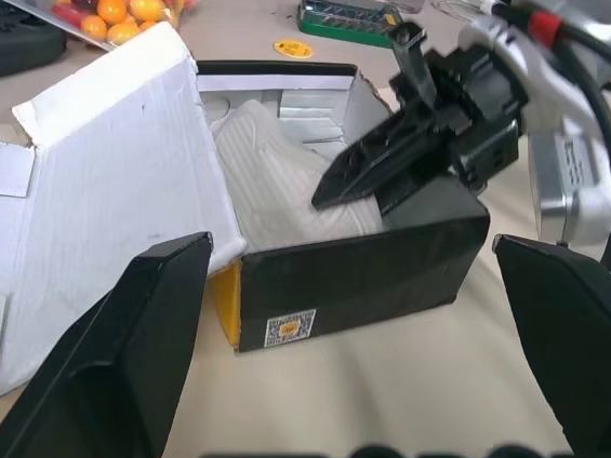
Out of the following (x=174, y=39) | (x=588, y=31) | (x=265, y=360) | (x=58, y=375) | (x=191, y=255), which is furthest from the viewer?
(x=174, y=39)

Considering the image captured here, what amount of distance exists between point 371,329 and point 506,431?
0.08m

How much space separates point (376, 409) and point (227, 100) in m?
0.22

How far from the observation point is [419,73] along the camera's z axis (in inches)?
7.23

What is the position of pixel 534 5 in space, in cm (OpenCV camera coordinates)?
(10.0, -9.8, 17.8)

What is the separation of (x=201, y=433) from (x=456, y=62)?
20.0 centimetres

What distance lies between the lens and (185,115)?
22.0cm

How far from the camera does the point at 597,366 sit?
65 mm

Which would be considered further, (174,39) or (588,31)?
(174,39)

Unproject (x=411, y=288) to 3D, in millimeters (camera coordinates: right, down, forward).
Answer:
(57, 32, 227)

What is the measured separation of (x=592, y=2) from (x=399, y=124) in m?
0.09

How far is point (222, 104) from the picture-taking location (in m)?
0.30

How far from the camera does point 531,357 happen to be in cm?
8.4

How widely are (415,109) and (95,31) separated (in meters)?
0.33

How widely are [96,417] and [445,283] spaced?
0.20 m

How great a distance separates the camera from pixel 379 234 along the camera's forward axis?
0.19 m

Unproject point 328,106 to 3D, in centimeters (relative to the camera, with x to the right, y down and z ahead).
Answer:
(1.8, -9.7, 33.6)

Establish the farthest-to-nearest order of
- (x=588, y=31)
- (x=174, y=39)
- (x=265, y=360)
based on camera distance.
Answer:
(x=174, y=39) > (x=265, y=360) > (x=588, y=31)

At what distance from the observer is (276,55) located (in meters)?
0.47

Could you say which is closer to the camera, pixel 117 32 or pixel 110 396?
pixel 110 396

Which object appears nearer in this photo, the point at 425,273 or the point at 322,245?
the point at 322,245

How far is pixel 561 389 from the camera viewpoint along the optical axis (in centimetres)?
7.4

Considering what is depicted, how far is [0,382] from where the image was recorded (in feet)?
0.59
